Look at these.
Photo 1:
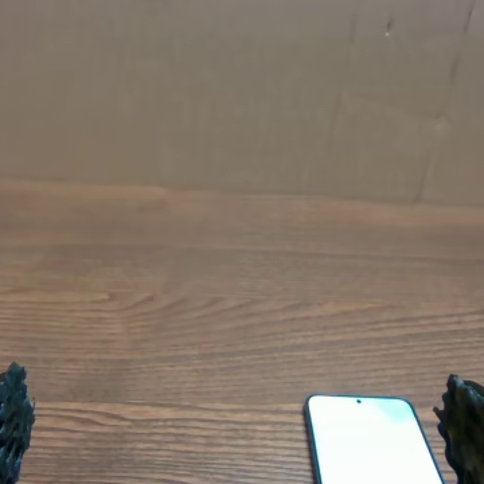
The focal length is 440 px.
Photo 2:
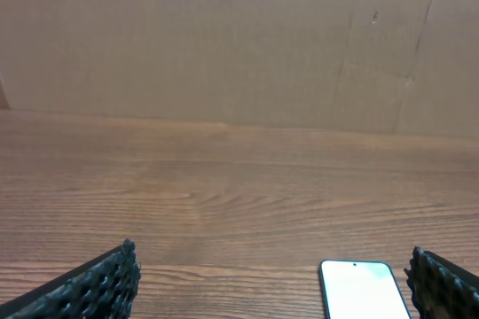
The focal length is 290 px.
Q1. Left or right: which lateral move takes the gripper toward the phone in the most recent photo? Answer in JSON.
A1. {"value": "right"}

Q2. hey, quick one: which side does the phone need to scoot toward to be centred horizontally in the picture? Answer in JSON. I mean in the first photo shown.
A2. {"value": "left"}

